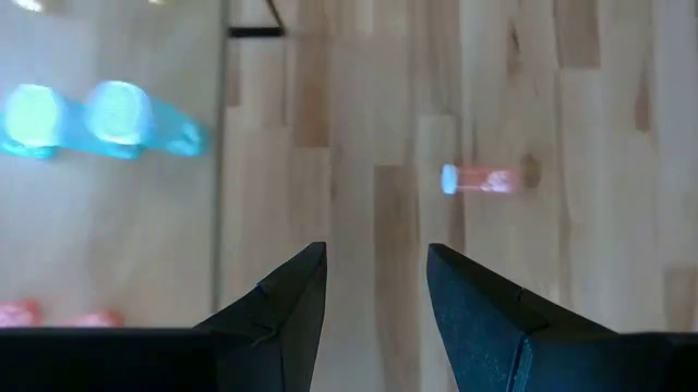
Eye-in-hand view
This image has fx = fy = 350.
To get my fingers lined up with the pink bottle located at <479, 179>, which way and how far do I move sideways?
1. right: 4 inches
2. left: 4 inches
1
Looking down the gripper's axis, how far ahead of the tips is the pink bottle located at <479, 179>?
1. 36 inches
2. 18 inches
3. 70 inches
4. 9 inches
4
